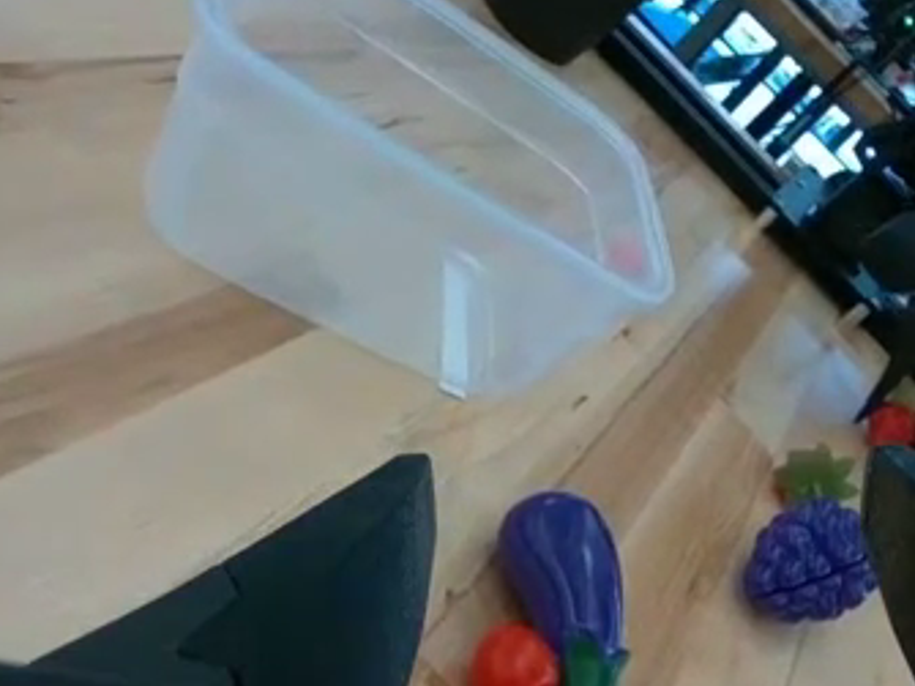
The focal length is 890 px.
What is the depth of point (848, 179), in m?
0.776
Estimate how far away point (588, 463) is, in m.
0.361
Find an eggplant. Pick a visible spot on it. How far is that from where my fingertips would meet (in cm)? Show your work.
Where the fingertips would meet: pixel (645, 489), depth ≈ 11.0 cm
Eggplant: pixel (558, 542), depth ≈ 27.9 cm
Ahead = object depth - fingertip depth = 27.9 - 11.0 = 16.9 cm
Right of the fingertips ≈ -1.2 cm
Down from the fingertips ≈ 4.7 cm
Total distance = sqrt(ahead^2 + right^2 + down^2) = sqrt(16.9^2 + (-1.2)^2 + 4.7^2) = 17.6 cm
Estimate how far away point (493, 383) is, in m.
0.327
